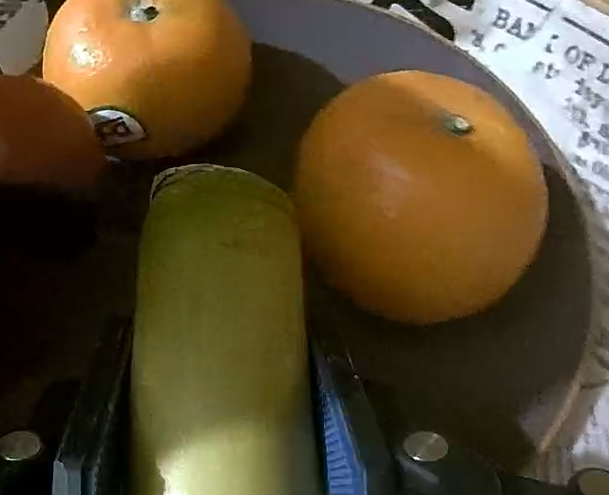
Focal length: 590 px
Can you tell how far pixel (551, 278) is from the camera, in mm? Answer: 165 millimetres.
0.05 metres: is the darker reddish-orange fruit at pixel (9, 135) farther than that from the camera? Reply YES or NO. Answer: YES.
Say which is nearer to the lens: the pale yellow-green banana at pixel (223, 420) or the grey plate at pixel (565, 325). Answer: Looks like the pale yellow-green banana.
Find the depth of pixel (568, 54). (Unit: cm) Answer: I'd say 23.8 centimetres.
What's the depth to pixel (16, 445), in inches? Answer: Somewhere near 3.0 inches.
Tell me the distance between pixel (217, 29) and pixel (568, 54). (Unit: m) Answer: Around 0.170 metres.
